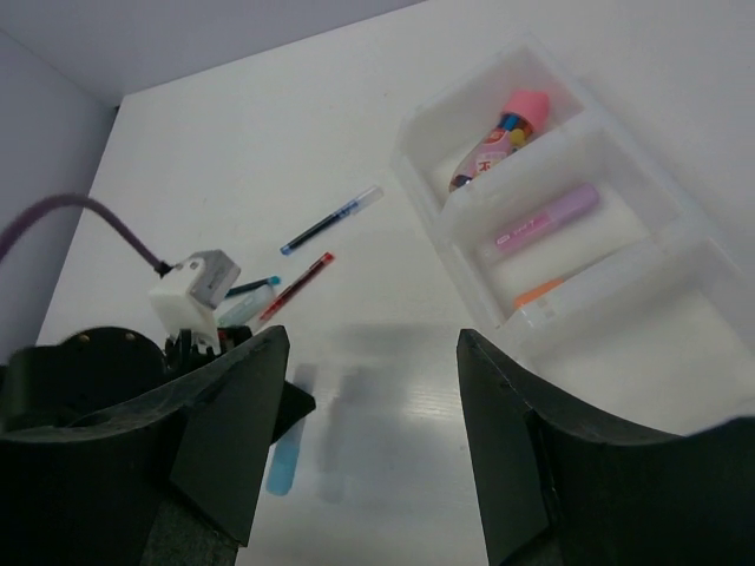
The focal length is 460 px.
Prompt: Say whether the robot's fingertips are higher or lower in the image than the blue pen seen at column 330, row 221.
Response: lower

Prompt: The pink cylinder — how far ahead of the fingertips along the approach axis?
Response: 31.8 cm

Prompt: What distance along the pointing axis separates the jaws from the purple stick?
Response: 23.4 cm

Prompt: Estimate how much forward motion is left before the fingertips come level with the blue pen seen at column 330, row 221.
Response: 32.5 cm

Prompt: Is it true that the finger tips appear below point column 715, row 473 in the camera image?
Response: no

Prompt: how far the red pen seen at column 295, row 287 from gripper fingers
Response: 40.1 cm

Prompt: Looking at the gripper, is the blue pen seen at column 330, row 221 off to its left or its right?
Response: left

